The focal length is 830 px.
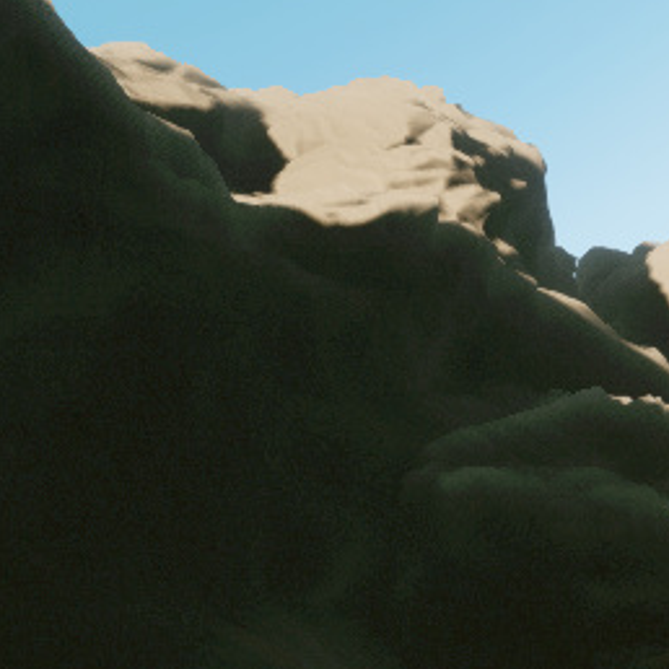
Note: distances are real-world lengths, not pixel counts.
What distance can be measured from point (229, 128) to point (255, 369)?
126 ft

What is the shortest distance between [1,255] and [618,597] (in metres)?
17.0

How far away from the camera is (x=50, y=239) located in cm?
2205

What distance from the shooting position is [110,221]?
24923 mm

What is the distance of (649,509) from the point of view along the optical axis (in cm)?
2468

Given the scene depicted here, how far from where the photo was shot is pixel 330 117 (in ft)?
199

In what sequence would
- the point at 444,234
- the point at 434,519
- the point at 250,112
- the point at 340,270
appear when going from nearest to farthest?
the point at 434,519 → the point at 340,270 → the point at 444,234 → the point at 250,112

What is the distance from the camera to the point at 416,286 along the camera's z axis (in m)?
39.4

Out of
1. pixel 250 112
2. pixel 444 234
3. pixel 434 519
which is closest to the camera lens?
pixel 434 519

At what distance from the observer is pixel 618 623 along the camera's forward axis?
22.0m

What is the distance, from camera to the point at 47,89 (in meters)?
25.5

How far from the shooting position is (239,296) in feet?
98.4

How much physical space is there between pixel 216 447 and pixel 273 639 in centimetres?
616

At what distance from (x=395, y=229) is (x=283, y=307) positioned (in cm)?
1059

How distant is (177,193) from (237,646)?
14105mm

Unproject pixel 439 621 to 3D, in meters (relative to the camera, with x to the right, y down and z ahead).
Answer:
(2.73, 7.46, 25.10)

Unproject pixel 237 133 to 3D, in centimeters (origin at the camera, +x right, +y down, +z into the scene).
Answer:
(-769, -1601, 6314)

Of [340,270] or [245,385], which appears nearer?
[245,385]

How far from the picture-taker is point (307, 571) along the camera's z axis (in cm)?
2476

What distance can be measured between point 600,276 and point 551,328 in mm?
30644

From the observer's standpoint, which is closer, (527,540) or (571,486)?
(527,540)

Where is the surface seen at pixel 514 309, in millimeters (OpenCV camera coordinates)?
(9308, -1718, 45159)

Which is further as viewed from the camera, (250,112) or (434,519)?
(250,112)
